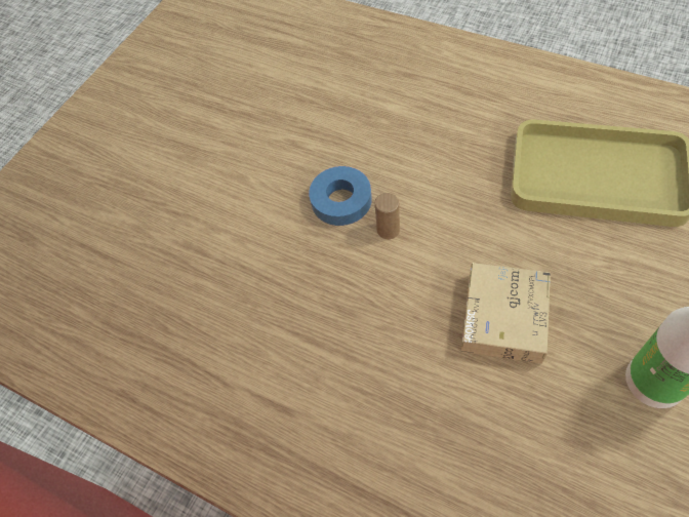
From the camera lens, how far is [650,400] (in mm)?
560

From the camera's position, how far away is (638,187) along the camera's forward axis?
0.69m

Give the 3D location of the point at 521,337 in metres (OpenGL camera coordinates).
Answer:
(0.169, -0.076, -0.586)

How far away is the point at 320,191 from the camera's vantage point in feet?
2.33

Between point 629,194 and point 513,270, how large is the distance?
0.592 ft

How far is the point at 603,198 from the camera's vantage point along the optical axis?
2.254 feet

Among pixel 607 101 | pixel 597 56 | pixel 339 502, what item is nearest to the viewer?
pixel 339 502

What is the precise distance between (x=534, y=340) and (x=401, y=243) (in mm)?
181

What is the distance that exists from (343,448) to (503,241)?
11.06 inches

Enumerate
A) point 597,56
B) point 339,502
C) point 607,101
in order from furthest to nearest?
point 597,56 → point 607,101 → point 339,502

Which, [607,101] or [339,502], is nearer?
[339,502]

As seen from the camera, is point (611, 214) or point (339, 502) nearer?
point (339, 502)

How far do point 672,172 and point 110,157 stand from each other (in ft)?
2.23

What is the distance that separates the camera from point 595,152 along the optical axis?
2.365 ft

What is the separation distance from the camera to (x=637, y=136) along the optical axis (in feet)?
2.34

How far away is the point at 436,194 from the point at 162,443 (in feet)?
1.30

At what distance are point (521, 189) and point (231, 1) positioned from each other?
53.7 cm

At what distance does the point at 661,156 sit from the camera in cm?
70.9

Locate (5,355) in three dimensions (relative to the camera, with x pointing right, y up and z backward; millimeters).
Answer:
(-361, -103, -661)

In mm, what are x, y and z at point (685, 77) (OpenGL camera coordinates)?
(985, 523, -1771)

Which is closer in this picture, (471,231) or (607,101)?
(471,231)

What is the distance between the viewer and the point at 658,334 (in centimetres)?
50.7

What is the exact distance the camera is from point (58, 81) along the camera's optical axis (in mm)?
2014
